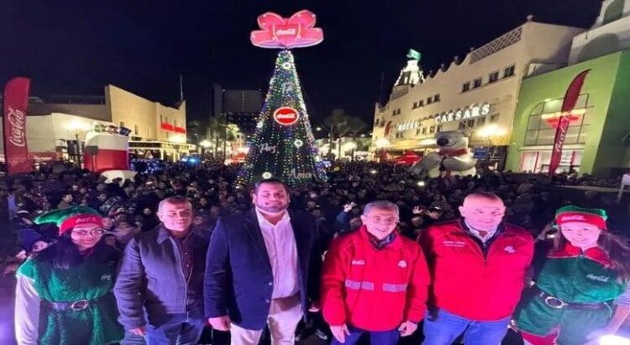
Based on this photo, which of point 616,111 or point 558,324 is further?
point 616,111

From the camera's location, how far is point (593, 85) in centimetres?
1762

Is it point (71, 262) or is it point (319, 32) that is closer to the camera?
point (71, 262)

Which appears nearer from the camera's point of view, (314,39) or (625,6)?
(314,39)

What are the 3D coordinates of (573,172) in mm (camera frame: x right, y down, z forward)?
(15596, 25, 17516)

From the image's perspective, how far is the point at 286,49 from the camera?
10.3 meters

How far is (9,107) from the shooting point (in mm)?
10445

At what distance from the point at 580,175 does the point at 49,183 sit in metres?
26.0

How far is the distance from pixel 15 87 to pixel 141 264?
43.5 feet

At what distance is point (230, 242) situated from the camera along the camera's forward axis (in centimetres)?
228

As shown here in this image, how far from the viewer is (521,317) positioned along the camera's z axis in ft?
8.51

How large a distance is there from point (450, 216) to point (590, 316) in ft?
11.1

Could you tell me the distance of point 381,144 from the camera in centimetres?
4712

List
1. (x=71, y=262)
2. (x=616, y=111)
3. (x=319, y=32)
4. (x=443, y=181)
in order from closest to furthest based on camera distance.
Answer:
(x=71, y=262), (x=319, y=32), (x=443, y=181), (x=616, y=111)

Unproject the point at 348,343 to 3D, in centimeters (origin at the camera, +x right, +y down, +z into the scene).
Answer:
(30, 152, 258)

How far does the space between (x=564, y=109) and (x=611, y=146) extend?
3244mm

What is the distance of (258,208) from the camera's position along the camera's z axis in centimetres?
234

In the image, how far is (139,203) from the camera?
21.4ft

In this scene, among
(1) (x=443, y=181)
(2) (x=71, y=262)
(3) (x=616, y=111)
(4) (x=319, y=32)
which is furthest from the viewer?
(3) (x=616, y=111)

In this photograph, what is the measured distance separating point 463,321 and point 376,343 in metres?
0.78

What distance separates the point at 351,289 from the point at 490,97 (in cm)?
2806

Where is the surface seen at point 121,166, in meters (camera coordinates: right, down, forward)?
(-7.42, -0.24, 11.12)

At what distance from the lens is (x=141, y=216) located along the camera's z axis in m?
5.74
